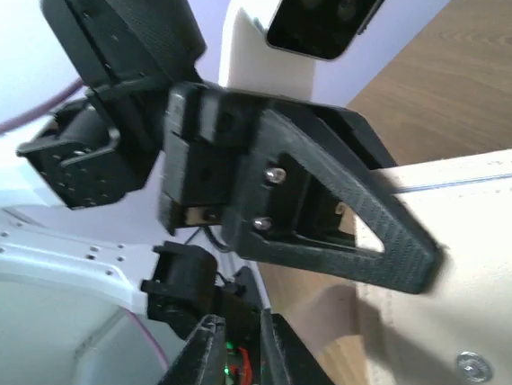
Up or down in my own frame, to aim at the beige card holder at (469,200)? up
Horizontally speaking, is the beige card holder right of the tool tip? yes
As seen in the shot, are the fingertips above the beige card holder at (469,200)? no
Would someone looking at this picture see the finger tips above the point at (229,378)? yes
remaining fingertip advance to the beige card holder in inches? 0.5
